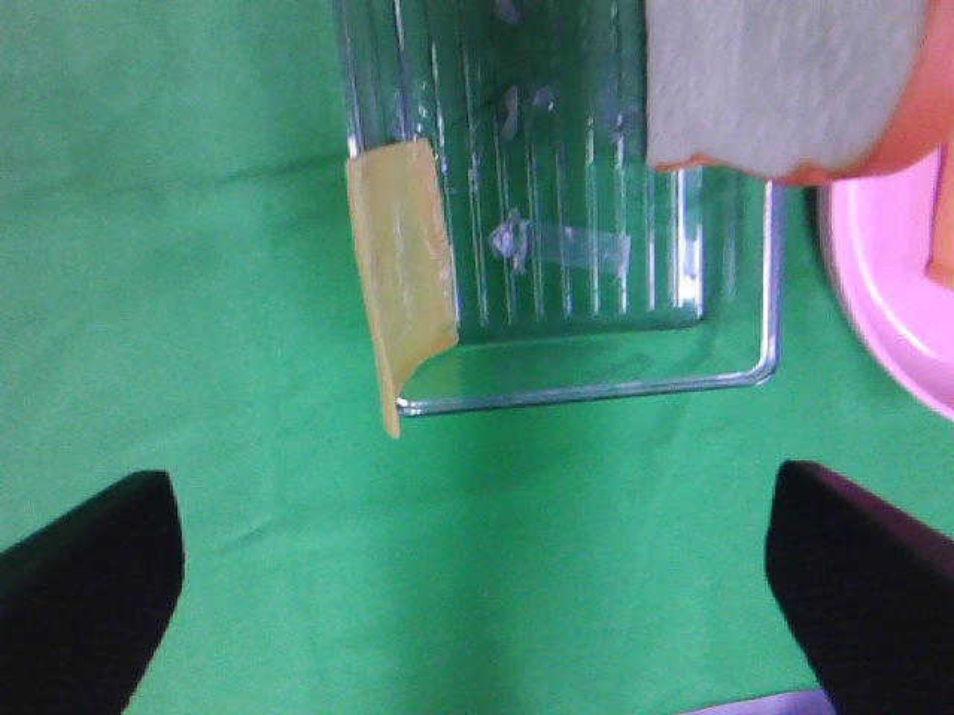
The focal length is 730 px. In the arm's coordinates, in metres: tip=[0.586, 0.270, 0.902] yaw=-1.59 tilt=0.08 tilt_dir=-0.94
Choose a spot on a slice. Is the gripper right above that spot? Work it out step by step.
Slice: pixel (802, 90)
Going straight down, the gripper lands at: (438, 277)
Gap right in the picture ≈ 0.084 m
Gap up in the picture ≈ 0.069 m
Picture right, in the arm's axes = (cos(yaw), sin(yaw)) = (cos(-1.59), sin(-1.59)) = (-0.019, -1.000)
Picture up, in the arm's axes = (-sin(yaw), cos(yaw)) = (1.000, -0.019)
Move = gap right × picture right + gap up × picture up = 0.084 × (-0.019, -1.000) + 0.069 × (1.000, -0.019) = (0.067, -0.085) m
New position = tip + move = (0.586, 0.270) + (0.067, -0.085) = (0.653, 0.185) m
Length of the move = √(0.067² + (-0.085)²) = 0.108 m
Lined up (within 0.02 m)? 0.108 ≥ 0.02, so no
